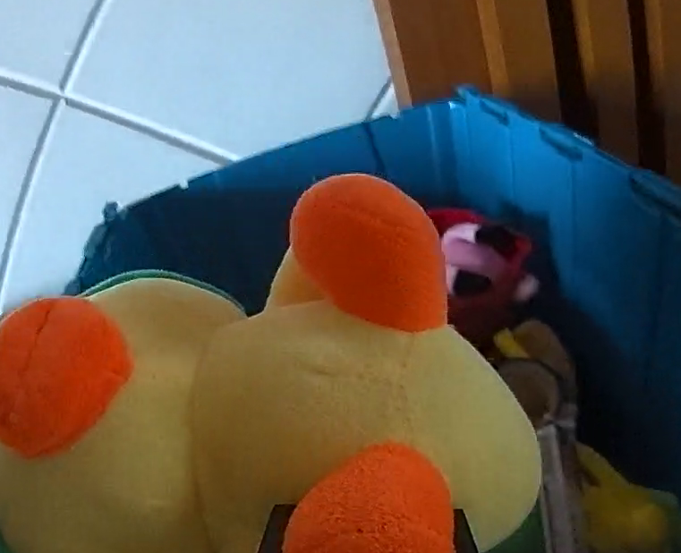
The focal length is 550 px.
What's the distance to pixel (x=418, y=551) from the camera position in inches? 3.4 inches, roughly.
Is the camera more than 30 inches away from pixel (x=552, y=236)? no
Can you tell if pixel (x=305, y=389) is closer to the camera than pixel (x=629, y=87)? yes
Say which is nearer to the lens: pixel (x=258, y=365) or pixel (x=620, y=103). Pretty sure it's pixel (x=258, y=365).
